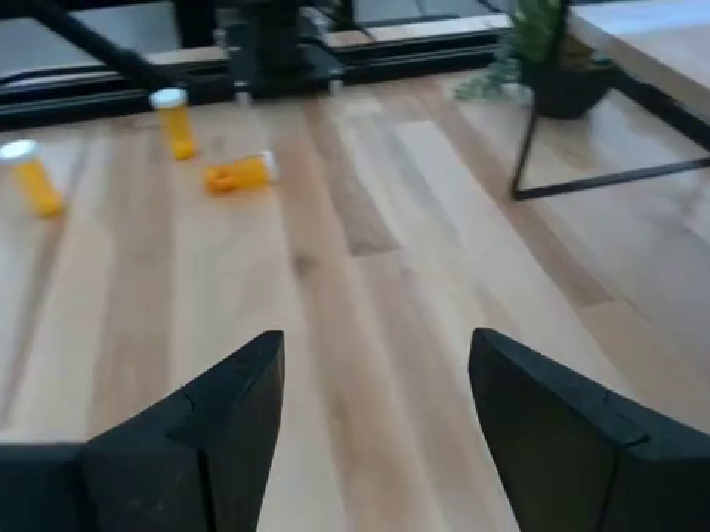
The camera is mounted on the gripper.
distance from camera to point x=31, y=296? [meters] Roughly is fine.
0.33 m
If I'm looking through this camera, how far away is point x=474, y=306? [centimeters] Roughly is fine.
33 cm
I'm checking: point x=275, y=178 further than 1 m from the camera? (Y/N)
N
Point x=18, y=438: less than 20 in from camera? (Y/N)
Y
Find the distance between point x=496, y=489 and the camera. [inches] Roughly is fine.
9 in
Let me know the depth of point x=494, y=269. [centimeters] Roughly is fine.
35 cm
